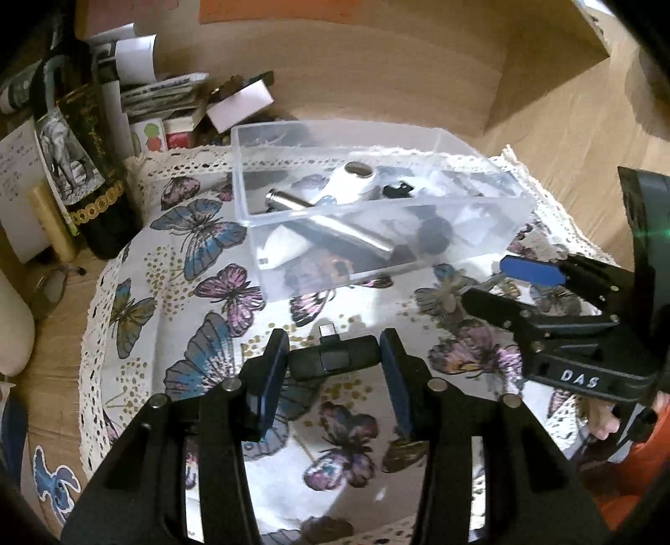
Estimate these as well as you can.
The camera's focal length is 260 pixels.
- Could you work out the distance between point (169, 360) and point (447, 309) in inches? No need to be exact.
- 8 inches.
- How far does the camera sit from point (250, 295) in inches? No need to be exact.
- 7 inches.
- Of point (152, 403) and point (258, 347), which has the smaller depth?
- Point (152, 403).
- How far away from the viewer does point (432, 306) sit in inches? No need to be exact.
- 7 inches.
